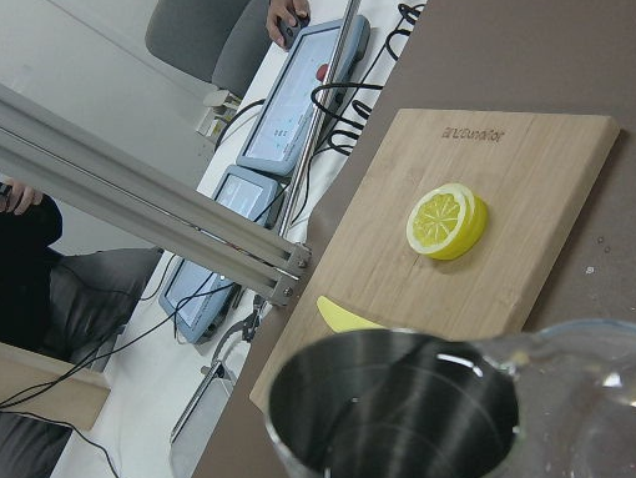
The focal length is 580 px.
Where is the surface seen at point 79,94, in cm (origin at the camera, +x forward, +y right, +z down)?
(224.4, -90.9, -55.1)

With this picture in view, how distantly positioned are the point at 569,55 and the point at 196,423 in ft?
2.079

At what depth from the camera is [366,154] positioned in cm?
62.8

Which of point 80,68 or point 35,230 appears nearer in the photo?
point 35,230

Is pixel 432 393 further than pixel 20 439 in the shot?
No

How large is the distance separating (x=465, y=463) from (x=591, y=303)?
0.802 feet

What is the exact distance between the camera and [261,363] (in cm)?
60.4

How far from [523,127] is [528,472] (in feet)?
1.118

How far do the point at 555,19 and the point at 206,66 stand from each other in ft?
5.413

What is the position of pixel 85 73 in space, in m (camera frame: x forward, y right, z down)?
(2.243, -0.885, -0.631)

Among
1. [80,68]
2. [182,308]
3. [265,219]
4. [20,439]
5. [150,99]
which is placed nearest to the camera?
[265,219]

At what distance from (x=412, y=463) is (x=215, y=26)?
2004mm

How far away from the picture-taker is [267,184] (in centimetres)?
94.7

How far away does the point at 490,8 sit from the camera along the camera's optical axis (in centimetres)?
57.2

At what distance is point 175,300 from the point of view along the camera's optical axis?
1038 mm

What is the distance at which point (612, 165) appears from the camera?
391mm

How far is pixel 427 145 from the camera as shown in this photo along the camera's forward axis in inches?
20.97

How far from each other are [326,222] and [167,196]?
0.175m

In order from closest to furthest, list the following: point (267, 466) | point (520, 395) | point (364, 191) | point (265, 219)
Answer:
point (520, 395), point (267, 466), point (364, 191), point (265, 219)

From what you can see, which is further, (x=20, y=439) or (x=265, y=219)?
(x=20, y=439)

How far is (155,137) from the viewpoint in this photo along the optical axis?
2.415 meters

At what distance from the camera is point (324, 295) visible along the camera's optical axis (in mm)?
552

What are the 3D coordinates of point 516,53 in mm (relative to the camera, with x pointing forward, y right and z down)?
(514, 177, -165)
